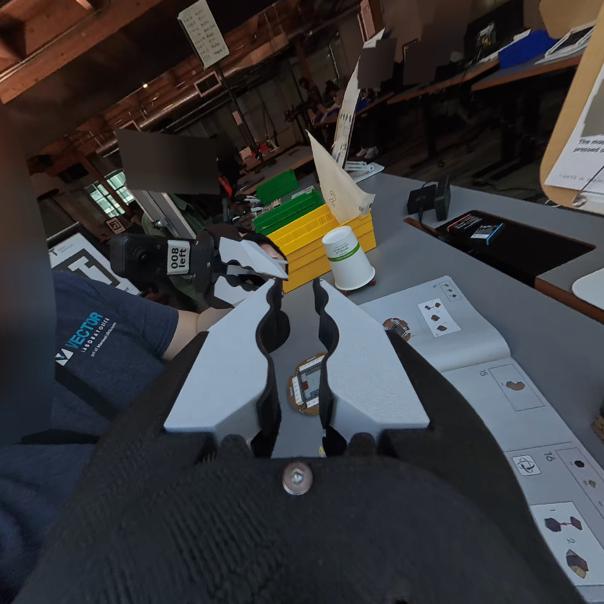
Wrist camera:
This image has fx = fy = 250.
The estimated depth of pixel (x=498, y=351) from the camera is 31.5 centimeters.
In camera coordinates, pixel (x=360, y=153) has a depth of 440.0 centimeters.
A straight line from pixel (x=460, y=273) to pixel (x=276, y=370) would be 37.8 centimeters long.
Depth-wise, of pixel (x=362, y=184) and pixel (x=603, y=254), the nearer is pixel (x=603, y=254).
